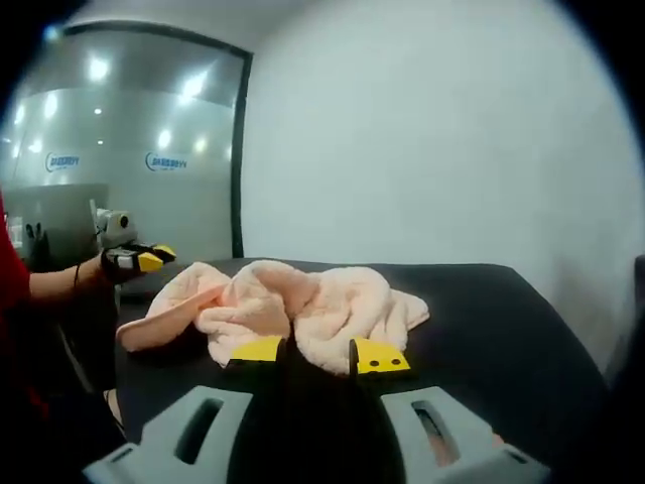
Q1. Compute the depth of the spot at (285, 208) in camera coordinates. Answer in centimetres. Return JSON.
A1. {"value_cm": 95}

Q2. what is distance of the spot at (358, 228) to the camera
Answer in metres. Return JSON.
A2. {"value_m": 0.73}

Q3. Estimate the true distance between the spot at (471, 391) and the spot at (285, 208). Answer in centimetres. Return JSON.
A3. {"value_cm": 94}

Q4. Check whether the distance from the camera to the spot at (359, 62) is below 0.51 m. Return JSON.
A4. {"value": false}

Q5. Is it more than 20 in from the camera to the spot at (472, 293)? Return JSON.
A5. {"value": false}

